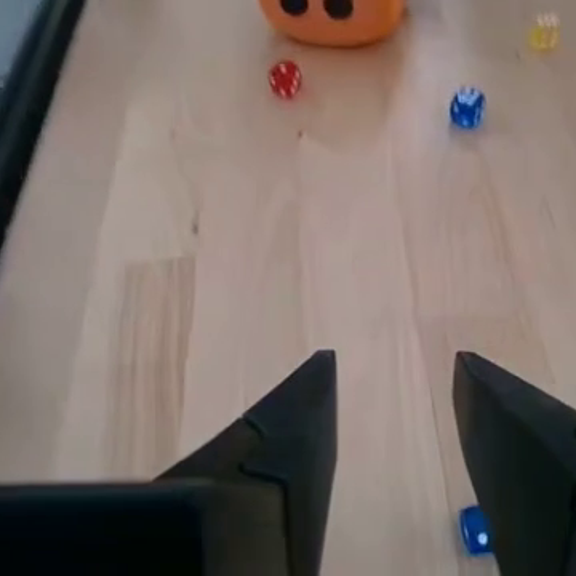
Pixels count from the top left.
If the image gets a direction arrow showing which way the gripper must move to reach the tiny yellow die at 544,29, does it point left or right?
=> right
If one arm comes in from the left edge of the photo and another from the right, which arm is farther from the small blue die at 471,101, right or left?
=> left
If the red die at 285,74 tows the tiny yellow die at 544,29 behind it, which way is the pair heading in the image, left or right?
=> left
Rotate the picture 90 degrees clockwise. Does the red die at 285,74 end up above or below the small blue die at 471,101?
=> above
